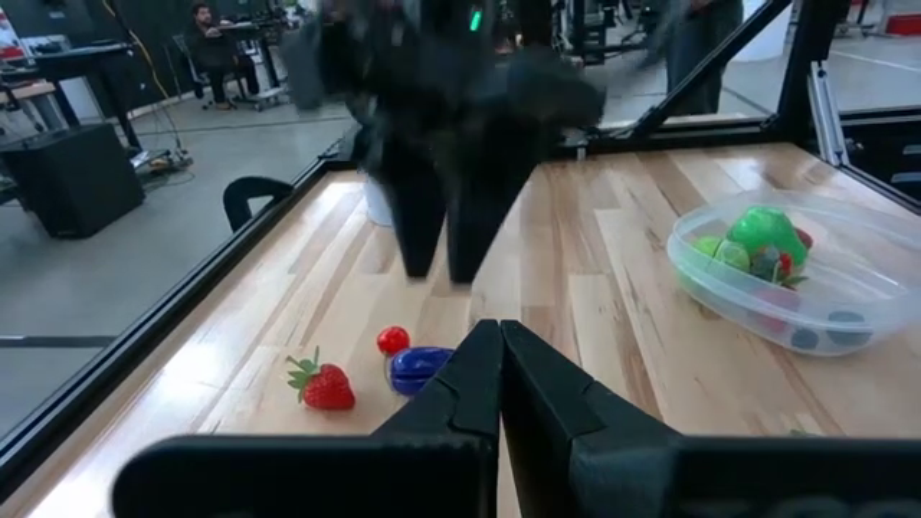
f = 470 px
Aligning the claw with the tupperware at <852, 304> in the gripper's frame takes 0.241 metres right and 0.071 metres down.
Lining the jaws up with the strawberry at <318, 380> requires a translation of 0.111 metres left and 0.129 metres down.
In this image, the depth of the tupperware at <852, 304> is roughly 0.299 metres.
